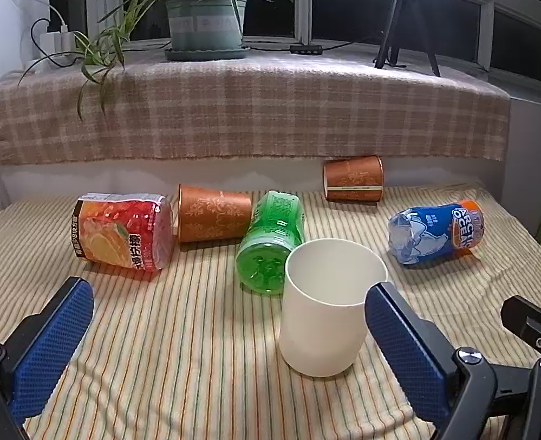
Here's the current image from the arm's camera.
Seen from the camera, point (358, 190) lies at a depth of 48.0 cm.
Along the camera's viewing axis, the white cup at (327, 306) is 20.4 cm out.
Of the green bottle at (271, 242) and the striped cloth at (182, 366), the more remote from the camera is the green bottle.
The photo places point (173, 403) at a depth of 22.3 cm.
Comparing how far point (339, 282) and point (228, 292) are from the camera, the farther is point (228, 292).
